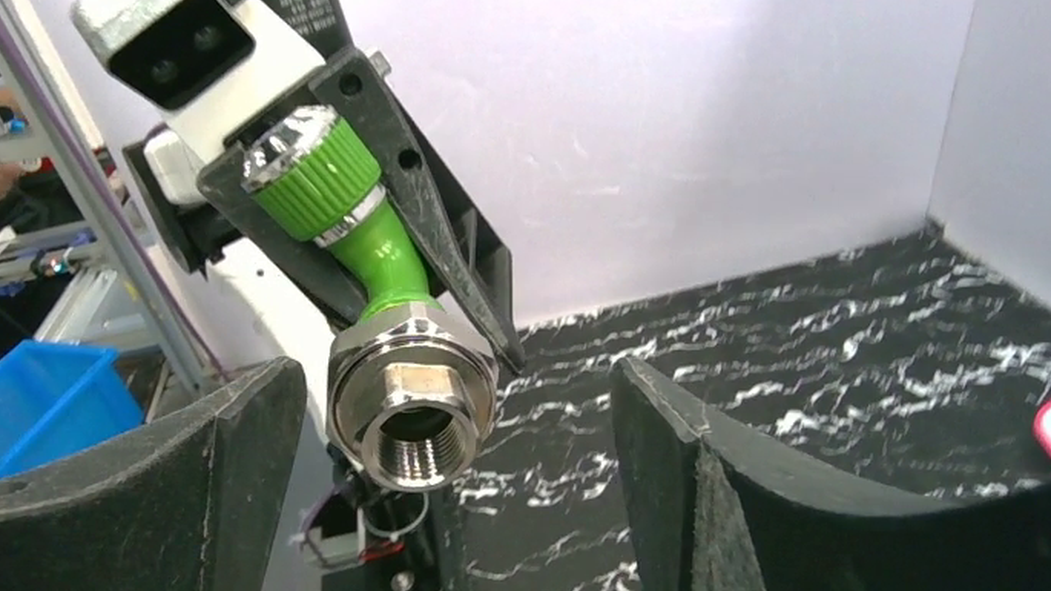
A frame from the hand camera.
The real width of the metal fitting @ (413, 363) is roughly 3.8cm.
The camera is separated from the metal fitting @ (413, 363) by 14.9cm.
